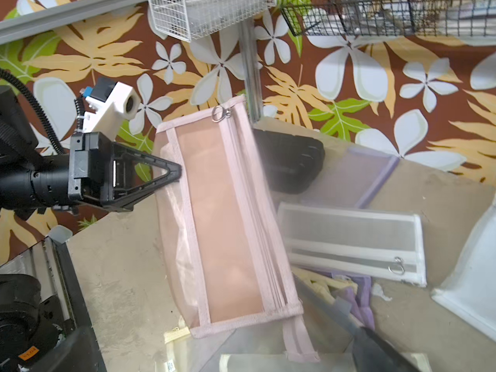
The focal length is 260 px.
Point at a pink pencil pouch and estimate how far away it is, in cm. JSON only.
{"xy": [232, 284], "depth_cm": 25.4}
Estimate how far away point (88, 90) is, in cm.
31.0
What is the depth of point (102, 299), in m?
0.50
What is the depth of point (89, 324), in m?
0.46
